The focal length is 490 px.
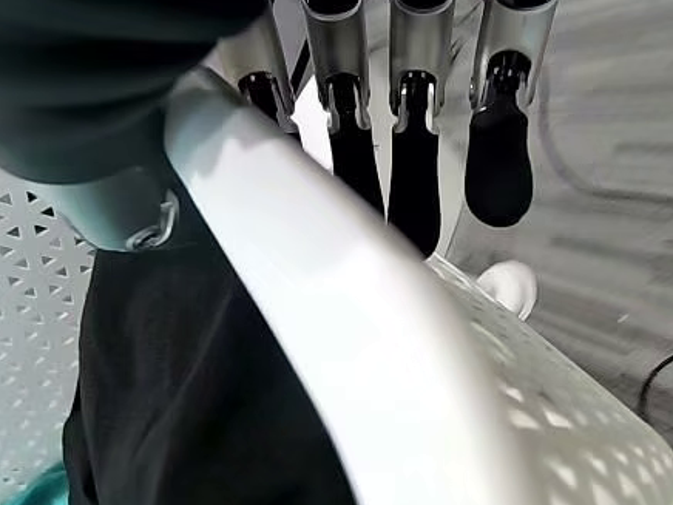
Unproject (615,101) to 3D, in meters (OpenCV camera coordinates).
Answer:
(0.543, -0.295, 0.906)

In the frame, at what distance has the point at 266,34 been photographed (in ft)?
0.390

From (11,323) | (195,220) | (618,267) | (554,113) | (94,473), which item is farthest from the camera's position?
(554,113)

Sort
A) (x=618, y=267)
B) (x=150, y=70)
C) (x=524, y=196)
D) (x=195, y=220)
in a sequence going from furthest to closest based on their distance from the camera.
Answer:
(x=618, y=267), (x=524, y=196), (x=195, y=220), (x=150, y=70)

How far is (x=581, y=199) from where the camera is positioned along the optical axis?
90.7 centimetres

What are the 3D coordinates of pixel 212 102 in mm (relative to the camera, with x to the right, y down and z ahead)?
(-20, -25, 80)

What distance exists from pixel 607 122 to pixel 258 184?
102.4 cm

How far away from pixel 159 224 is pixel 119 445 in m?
0.133

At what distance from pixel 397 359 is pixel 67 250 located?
20.9 centimetres

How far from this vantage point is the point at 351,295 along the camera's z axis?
0.059 meters

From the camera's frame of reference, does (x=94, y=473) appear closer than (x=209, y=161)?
No

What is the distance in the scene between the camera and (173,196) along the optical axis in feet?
0.318

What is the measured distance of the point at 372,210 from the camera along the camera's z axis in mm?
64

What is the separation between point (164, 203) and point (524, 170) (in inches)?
3.56

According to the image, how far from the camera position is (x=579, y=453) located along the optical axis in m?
0.069

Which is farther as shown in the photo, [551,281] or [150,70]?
[551,281]

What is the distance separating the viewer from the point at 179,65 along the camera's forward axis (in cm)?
6.6

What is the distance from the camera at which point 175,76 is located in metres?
0.068

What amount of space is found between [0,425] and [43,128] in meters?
0.249

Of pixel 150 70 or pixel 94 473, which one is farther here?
pixel 94 473

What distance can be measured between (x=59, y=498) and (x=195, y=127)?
27.4cm

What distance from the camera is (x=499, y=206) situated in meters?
0.130

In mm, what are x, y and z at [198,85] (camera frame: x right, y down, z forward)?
(-23, -28, 83)
